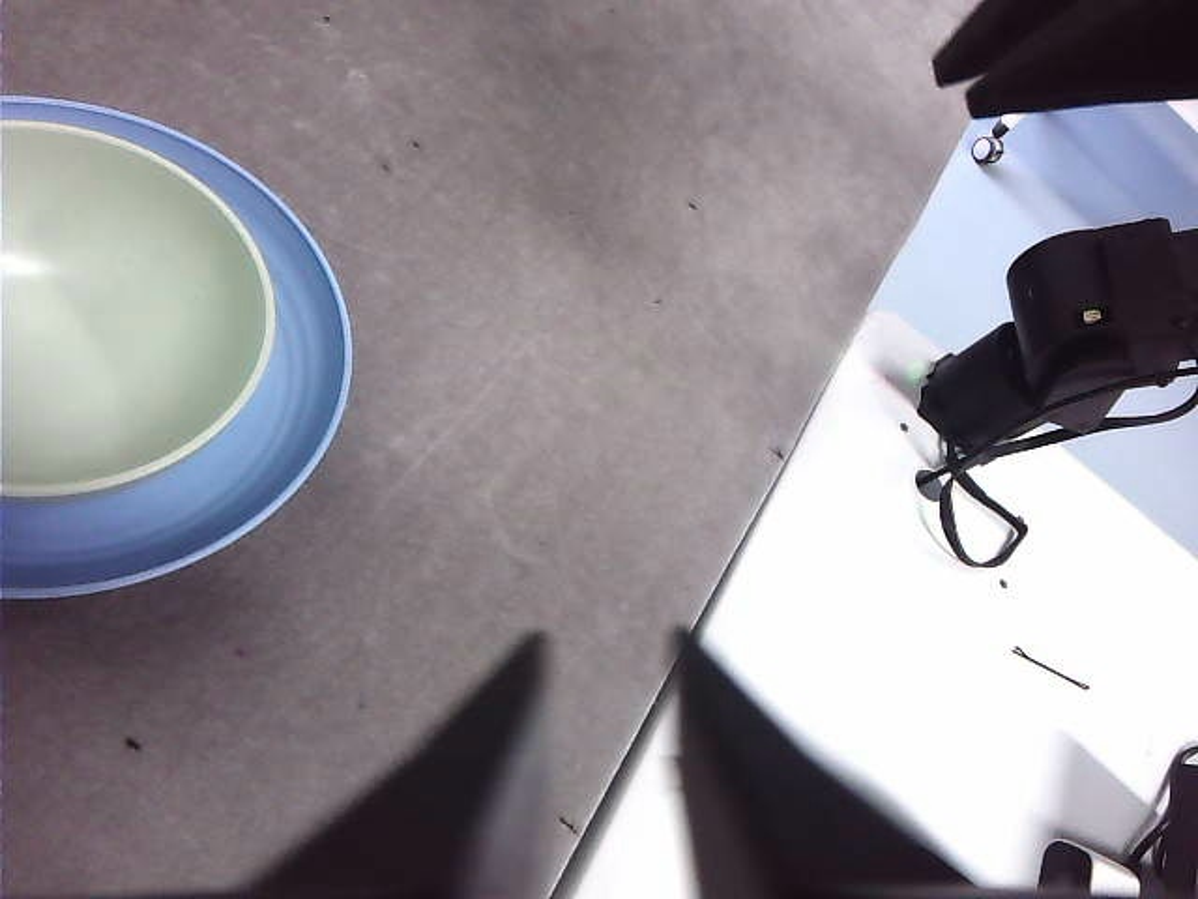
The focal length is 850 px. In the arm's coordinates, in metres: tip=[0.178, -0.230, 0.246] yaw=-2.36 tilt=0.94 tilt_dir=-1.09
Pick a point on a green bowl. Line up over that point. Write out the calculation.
Green bowl: at (122, 311)
Spot straight below the gripper: (382, 826)
Error right in the picture ≈ -0.125 m
Error up in the picture ≈ 0.178 m
Picture right, in the arm's axes = (cos(yaw), sin(yaw)) = (cos(-2.36), sin(-2.36)) = (-0.710, -0.704)
Picture up, in the arm's axes = (-sin(yaw), cos(yaw)) = (0.704, -0.710)
Move = error right × picture right + error up × picture up = -0.125 × (-0.710, -0.704) + 0.178 × (0.704, -0.710) = (0.214, -0.038) m
Goal = tip + move = (0.178, -0.230) + (0.214, -0.038) = (0.392, -0.268) m
Length of the move = √(0.214² + (-0.038)²) = 0.217 m
Lined up to begin with (within 0.02 m)? 0.217 ≥ 0.02, so no
